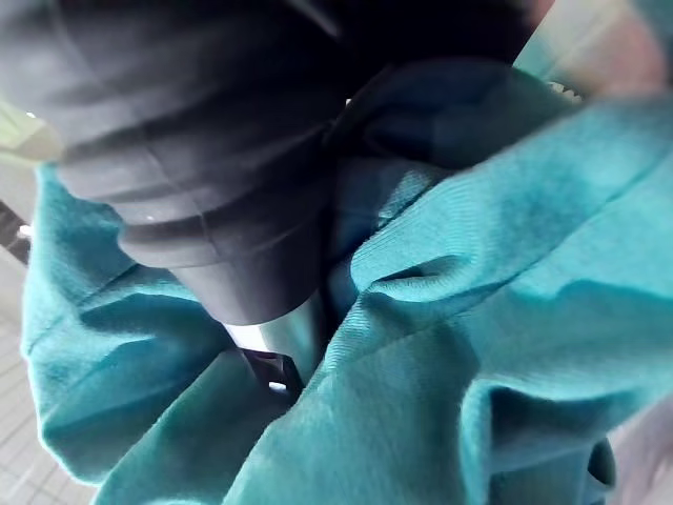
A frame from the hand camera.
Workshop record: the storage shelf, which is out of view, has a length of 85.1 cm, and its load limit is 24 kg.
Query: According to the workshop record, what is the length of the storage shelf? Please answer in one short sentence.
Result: The storage shelf has a length of 85.1 cm.
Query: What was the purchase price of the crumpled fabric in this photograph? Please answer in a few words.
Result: The photograph cannot show that.
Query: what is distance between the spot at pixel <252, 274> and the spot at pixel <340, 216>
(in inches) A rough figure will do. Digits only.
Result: 1
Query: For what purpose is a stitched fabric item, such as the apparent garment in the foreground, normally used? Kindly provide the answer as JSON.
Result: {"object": "garment", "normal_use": "being worn to cover the body"}
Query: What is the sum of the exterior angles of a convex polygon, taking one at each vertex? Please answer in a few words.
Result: 360 degrees.
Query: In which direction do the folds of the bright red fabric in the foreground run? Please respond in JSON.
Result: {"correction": "The large fabric in the foreground is teal rather than bright red.", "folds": "They run in various directions, many of them diagonally."}
